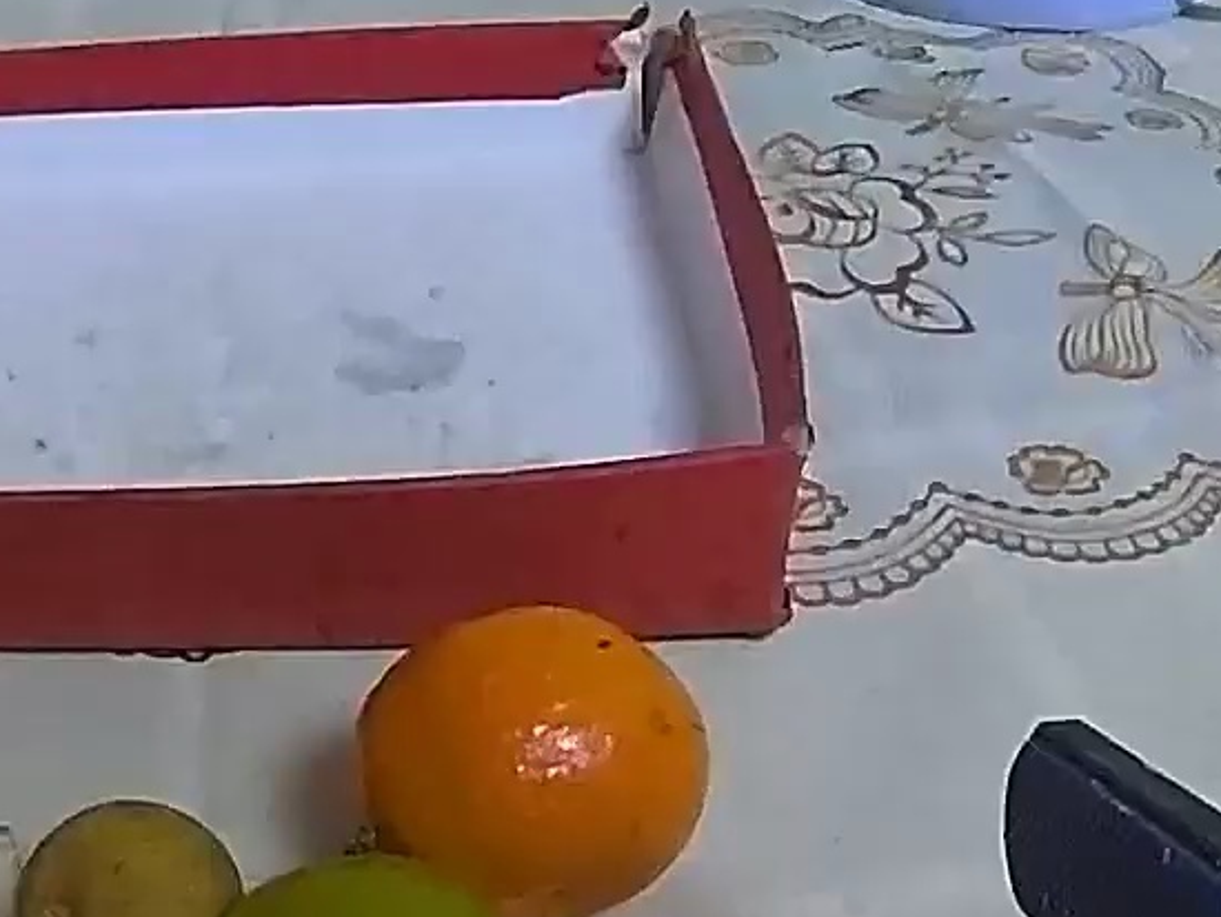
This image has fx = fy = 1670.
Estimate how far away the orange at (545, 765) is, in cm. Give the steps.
True size ≈ 4.0 cm
Edges: (401, 661), (675, 858)
Apparent size = √((675 − 401)² + (858 − 661)²) = 337 px
Distance from the camera = focal length × true size ÷ apparent size = 1670 × 4.0 ÷ 337 = 19.8 cm
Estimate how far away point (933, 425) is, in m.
0.308
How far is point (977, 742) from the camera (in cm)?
23.0
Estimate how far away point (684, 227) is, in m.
0.357
